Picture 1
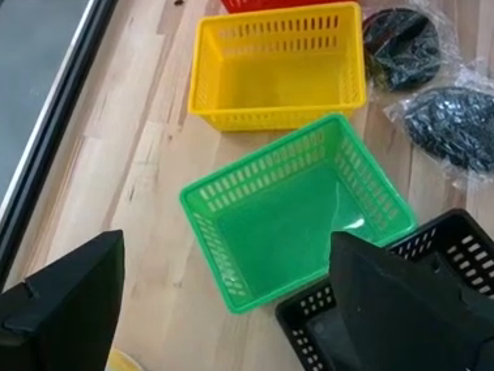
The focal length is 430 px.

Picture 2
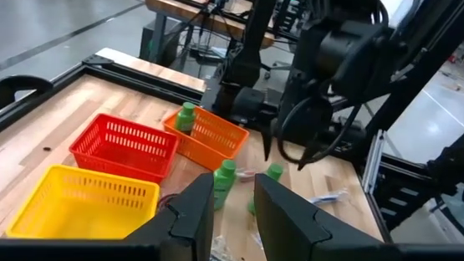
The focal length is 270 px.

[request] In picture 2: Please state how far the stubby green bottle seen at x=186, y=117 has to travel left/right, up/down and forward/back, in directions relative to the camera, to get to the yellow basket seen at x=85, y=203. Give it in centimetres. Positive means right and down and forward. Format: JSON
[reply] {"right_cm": -13.7, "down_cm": 13.6, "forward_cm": -11.4}
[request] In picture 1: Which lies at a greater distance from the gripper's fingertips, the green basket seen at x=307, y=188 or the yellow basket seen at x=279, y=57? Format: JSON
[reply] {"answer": "yellow basket"}
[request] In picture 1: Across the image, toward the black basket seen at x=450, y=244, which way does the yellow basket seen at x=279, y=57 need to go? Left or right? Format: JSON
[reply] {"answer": "right"}
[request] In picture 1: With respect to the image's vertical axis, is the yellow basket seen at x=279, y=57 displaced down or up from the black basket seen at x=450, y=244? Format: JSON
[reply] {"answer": "up"}
